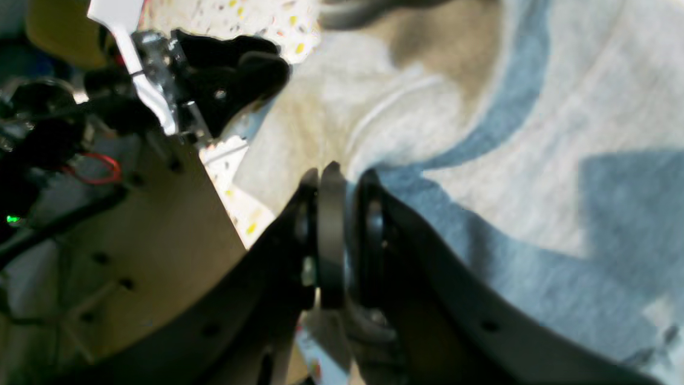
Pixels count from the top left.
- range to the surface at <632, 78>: 14.5 cm
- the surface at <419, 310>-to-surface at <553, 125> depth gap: 8.1 cm
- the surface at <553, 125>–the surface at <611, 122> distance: 2.4 cm
